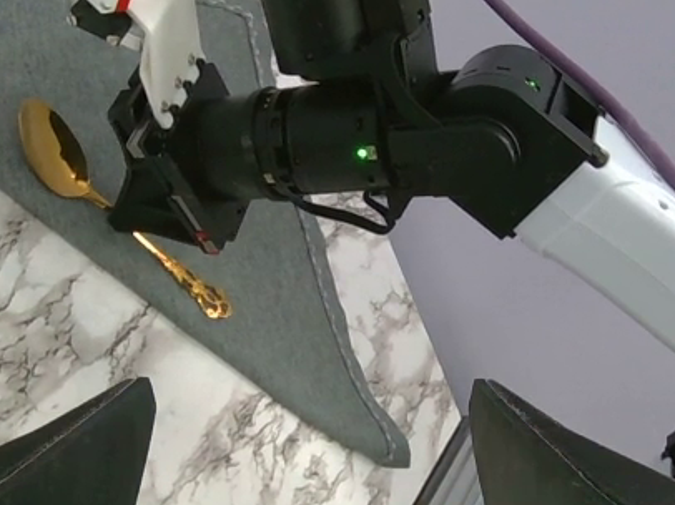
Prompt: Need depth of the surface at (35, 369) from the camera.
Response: Roughly 14.6 inches.

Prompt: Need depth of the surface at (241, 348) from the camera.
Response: Roughly 20.1 inches.

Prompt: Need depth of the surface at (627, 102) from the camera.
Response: Roughly 25.3 inches.

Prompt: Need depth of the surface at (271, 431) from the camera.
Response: Roughly 20.4 inches.

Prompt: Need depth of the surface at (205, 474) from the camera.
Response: Roughly 17.7 inches.

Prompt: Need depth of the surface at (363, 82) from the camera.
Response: Roughly 12.4 inches.

